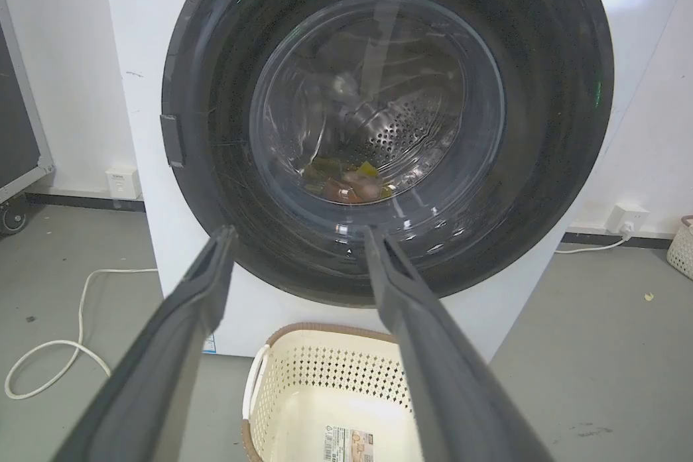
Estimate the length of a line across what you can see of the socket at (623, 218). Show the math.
Real span ~ 10.8 cm
Endpoints: (611, 212), (641, 227)
Span in the image = sqrt((641 - 611)**2 + (227 - 212)**2) = 34 px
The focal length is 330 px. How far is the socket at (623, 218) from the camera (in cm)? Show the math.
Depth = focal length * real span / span in the image = 330 * 10.8 / 34 = 104.8 cm
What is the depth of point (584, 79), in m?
0.316
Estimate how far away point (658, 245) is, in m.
1.070
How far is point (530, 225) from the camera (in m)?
0.396
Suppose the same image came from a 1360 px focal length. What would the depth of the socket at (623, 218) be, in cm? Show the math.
Depth = focal length * real span / span in the image = 1360 * 10.8 / 34 = 432.0 cm
